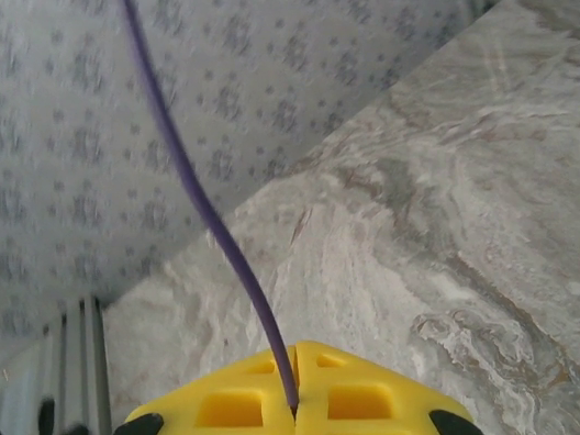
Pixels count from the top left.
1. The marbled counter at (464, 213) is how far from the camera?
37.3 cm
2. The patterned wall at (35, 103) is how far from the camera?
47.5 cm
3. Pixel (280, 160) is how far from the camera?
63.8 cm
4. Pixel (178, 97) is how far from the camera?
53.7 cm
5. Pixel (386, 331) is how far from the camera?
33.3 cm
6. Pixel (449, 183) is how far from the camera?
40.4 cm
